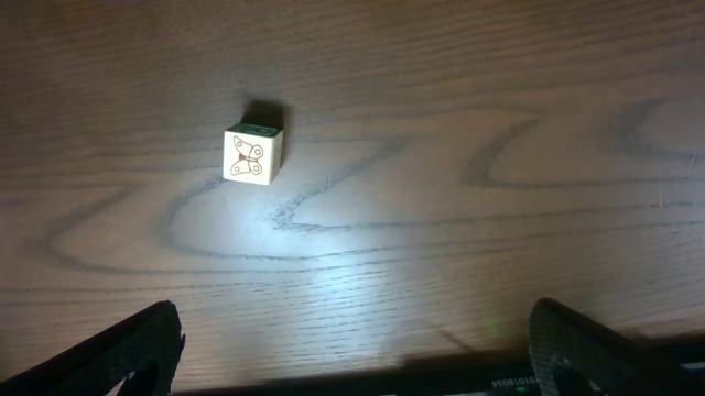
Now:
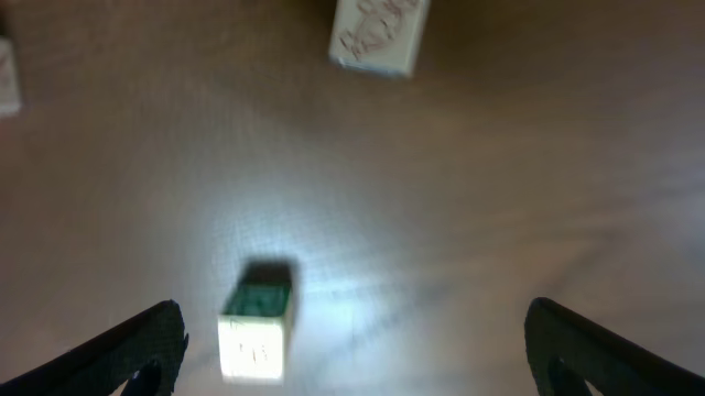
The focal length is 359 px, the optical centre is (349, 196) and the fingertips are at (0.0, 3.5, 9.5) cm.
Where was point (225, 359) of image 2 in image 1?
[227, 164]
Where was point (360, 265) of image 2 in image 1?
[339, 114]
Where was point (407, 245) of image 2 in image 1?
[376, 102]
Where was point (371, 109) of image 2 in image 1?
out of view
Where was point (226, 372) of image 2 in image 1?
[226, 176]
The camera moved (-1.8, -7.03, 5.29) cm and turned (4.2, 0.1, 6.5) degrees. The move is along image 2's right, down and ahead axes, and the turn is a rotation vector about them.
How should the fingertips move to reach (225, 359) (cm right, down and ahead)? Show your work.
In image 1: (227, 164)
Lens distortion: small
Without the rotation = (227, 164) rotated by (-4.2, -0.1, -6.5) degrees = (225, 204)
Parallax in y = 204 - 359 = -155 px
Pixels from centre = 204 - 196 = 8 px
Depth = (focal length * move down - pixels from centre * move ahead) / parallax = (359 * (-7.03) - 8 * 5.29) / (-155) = (-2523.77 - 42.32) / (-155) = -2566.09 / (-155) = 16.6 cm
Right of the camera = (x - centre x) * depth / focal length = (225 - 349) * 16.6 / 359 = -5.7 cm
Down from the camera = (y - centre y) * depth / focal length = (359 - 196) * 16.6 / 359 = 7.5 cm
From the fingertips = (right, down, depth) - fingertips = (-5.7, 7.5, 16.6) - (0.0, 3.5, 9.5) = (-5.7, 4.0, 7.1) cm
Between the fingers? no
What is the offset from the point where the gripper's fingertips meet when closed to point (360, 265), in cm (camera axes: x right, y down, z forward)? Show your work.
In image 1: (339, 114)
Lens distortion: small
Without the rotation = (339, 114) rotated by (-4.2, -0.1, -6.5) degrees = (331, 143)
Parallax in y = 143 - 265 = -122 px
Pixels from centre = 143 - 196 = -53 px
Depth = (focal length * move down - pixels from centre * move ahead) / parallax = (359 * (-7.03) - (-53) * 5.29) / (-122) = (-2523.77 - (-280.37)) / (-122) = -2243.4 / (-122) = 18.4 cm
Right of the camera = (x - centre x) * depth / focal length = (360 - 349) * 18.4 / 359 = 0.6 cm
Down from the camera = (y - centre y) * depth / focal length = (265 - 196) * 18.4 / 359 = 3.5 cm
From the fingertips = (right, down, depth) - fingertips = (0.6, 3.5, 18.4) - (0.0, 3.5, 9.5) = (0.6, 0.0, 8.9) cm
Between the fingers? no
